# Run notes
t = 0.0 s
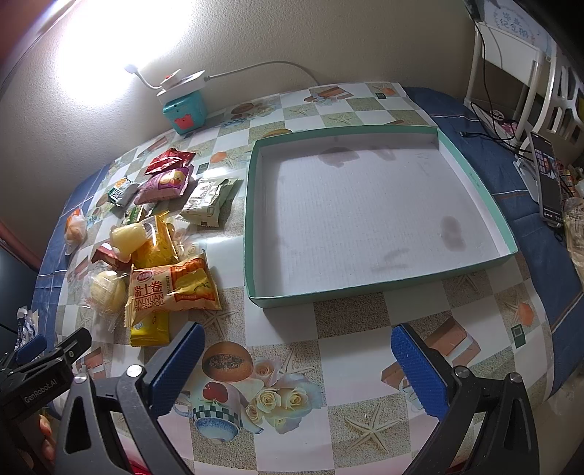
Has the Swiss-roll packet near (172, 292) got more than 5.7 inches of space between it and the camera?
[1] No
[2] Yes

2

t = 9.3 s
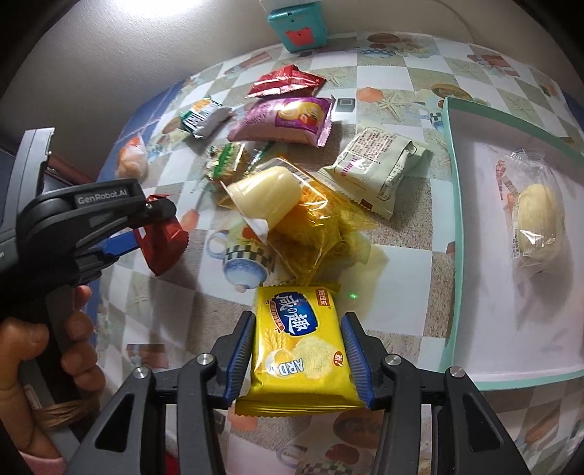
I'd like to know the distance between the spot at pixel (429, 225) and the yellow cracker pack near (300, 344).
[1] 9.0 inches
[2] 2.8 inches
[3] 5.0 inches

3

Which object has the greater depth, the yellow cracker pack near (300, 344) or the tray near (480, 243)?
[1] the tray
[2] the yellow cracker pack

1

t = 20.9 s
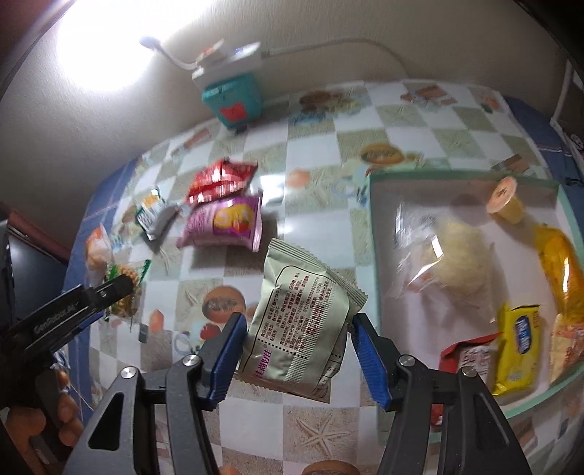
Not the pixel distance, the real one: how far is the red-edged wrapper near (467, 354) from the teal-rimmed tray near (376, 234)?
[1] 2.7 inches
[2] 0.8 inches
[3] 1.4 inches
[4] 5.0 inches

4

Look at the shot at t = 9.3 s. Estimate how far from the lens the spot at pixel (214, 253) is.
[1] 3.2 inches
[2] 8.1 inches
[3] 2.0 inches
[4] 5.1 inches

2

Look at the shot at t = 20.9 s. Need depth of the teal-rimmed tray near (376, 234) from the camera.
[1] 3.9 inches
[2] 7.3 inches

2

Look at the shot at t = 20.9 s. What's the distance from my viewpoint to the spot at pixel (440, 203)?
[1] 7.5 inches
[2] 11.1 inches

1

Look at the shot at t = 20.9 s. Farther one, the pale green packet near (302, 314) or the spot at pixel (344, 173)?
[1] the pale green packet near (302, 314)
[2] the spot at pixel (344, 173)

2

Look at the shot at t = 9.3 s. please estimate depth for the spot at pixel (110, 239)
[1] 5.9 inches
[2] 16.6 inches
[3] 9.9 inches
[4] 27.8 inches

1

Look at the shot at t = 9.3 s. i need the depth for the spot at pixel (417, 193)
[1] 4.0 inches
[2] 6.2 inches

2

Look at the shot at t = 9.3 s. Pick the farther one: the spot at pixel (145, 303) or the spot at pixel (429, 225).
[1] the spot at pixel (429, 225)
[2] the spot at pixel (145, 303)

2

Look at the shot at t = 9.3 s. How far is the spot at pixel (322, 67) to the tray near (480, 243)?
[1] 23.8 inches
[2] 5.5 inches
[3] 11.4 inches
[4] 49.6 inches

3

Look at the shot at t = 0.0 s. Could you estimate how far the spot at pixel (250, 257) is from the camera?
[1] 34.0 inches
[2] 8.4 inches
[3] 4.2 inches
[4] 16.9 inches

2

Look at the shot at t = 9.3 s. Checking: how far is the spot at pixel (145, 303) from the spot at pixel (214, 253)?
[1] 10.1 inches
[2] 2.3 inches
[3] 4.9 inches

3

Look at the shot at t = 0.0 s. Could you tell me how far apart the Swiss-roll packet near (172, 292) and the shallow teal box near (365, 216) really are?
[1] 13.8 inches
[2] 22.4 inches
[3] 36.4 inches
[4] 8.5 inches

4

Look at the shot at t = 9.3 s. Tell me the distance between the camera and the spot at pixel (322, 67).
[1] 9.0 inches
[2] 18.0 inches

1

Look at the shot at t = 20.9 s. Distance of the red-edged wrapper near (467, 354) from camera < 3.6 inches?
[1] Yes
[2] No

2

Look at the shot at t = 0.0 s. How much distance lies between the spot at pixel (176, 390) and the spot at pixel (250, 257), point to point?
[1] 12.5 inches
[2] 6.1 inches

2

